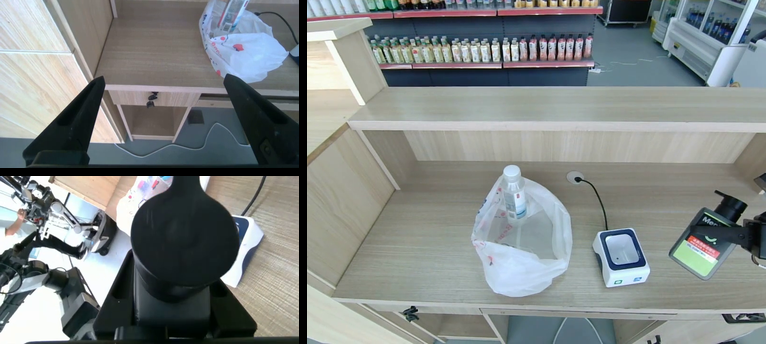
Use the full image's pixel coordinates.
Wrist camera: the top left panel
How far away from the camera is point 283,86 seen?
0.44 meters

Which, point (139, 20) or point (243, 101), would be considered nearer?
point (243, 101)

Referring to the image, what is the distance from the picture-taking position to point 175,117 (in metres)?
0.88

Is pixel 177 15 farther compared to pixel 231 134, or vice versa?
pixel 231 134

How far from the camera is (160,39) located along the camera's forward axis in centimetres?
53.6

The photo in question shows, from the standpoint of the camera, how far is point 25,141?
1.02 m

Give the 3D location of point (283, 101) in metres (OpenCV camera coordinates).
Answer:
(0.423, 0.035, 0.490)

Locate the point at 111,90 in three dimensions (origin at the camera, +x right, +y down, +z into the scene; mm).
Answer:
(-117, 1, 471)

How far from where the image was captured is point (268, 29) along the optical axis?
494 millimetres

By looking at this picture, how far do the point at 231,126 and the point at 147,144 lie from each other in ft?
1.98

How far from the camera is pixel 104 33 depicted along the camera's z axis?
1.714 ft

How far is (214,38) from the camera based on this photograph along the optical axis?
41.4 cm

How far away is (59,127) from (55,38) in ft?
0.97

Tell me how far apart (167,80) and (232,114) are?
92.5cm

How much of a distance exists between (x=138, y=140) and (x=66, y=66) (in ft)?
2.56

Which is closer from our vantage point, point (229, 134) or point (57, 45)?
point (57, 45)

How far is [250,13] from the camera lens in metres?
0.52
